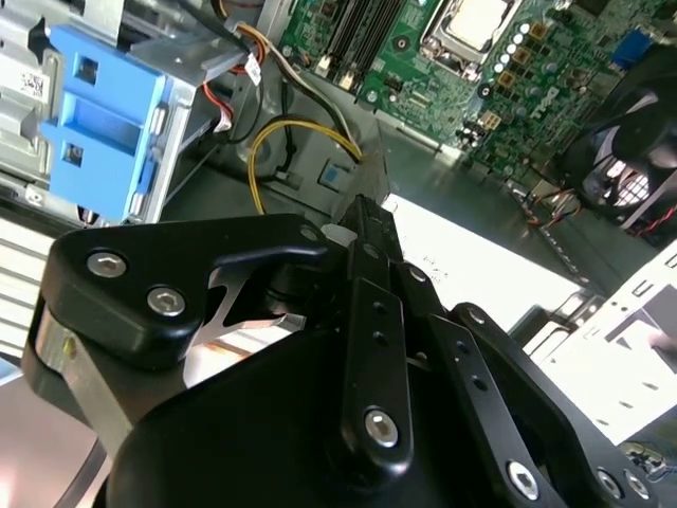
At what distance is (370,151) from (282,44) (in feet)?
0.341

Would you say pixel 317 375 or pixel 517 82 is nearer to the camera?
pixel 317 375

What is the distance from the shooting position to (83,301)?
2.73 inches

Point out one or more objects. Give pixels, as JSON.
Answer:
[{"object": "yellow wire", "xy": [254, 152]}]

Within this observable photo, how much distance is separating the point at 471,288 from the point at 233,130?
0.229m

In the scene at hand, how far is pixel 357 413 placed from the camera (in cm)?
6.4

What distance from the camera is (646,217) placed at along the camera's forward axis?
8.59 inches

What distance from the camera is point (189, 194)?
1.020 feet

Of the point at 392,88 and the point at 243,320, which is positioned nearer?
the point at 243,320

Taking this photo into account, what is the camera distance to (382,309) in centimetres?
9.4

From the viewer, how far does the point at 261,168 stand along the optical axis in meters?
0.371

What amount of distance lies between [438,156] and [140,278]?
312 millimetres

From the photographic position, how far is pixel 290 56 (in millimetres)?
314

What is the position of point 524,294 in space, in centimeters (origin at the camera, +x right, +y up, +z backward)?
(11.2, -2.6, -24.9)

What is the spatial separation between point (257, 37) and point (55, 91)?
144 millimetres

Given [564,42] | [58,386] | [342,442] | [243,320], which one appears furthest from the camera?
[564,42]

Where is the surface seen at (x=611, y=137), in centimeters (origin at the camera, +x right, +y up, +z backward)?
(17.8, 7.4, -26.8)

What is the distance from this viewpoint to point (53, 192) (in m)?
0.211
